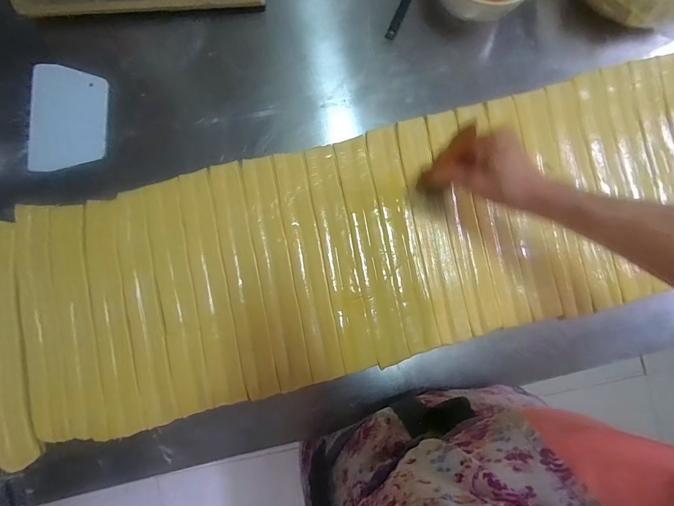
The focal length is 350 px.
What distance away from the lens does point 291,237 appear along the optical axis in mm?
486

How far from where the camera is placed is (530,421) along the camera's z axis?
23.0 cm

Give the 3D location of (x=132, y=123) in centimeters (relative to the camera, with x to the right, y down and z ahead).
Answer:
(-29.6, -18.6, 50.4)

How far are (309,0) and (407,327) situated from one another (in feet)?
1.665

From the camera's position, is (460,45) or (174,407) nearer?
(174,407)

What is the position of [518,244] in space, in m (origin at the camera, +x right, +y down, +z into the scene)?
(0.258, -0.012, 0.498)

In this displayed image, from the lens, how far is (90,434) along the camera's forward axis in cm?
45.9

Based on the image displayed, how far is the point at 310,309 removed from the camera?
481mm

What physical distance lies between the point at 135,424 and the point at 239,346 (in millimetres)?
166

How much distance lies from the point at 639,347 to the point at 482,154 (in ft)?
1.346

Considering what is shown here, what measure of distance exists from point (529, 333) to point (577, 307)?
7.9cm

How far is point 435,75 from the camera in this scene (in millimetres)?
530

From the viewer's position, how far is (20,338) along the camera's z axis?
466mm

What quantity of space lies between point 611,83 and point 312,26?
457 millimetres

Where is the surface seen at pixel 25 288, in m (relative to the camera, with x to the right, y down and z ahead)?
(-0.422, 0.049, 0.473)

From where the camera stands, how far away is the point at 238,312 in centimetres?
47.6

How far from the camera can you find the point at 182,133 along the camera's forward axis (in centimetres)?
50.3

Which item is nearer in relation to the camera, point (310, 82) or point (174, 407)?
point (174, 407)

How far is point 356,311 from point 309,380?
112 mm

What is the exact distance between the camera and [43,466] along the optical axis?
45.8cm
